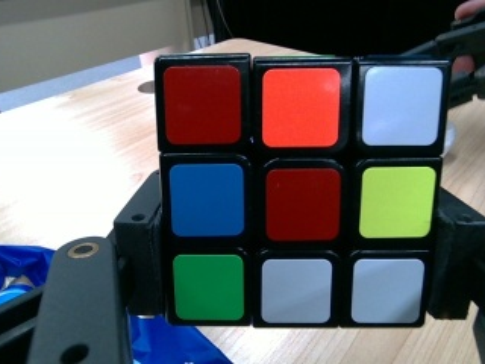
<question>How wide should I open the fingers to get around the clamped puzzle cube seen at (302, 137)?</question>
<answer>0.059m</answer>
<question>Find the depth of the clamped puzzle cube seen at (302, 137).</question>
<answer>0.068m</answer>
